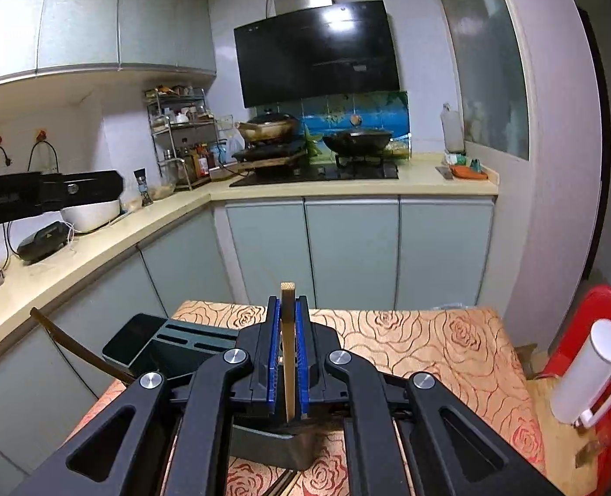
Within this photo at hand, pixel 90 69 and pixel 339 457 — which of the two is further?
pixel 90 69

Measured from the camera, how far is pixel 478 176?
0.844 metres

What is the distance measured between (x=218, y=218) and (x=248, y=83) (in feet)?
2.565

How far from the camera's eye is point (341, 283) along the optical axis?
115.1 centimetres

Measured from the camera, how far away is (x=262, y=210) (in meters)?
1.096

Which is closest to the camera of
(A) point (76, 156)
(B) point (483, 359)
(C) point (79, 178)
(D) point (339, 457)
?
(C) point (79, 178)

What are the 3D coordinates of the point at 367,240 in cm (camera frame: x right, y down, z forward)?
(23.9, -2.8, 102.5)

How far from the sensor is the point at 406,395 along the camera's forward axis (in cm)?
6.6

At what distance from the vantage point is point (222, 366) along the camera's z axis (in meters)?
0.072

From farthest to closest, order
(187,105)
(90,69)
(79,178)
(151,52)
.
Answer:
(187,105) > (151,52) > (90,69) > (79,178)

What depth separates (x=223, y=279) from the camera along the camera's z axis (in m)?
1.284

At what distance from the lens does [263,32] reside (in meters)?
1.089

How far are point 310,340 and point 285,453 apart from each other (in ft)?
0.652

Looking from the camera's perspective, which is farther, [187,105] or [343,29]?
[187,105]

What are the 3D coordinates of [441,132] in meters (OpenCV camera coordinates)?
(0.745, -0.613, 1.216)

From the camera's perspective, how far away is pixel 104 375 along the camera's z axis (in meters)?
0.599

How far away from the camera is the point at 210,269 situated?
1180 mm

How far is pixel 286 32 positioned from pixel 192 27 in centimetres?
59.8

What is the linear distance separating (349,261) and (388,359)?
2.388 feet

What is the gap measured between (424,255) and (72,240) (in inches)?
56.83

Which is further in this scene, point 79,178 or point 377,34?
point 377,34

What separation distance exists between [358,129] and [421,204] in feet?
1.391

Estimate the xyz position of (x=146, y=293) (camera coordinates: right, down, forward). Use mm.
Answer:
(-552, 165, 813)
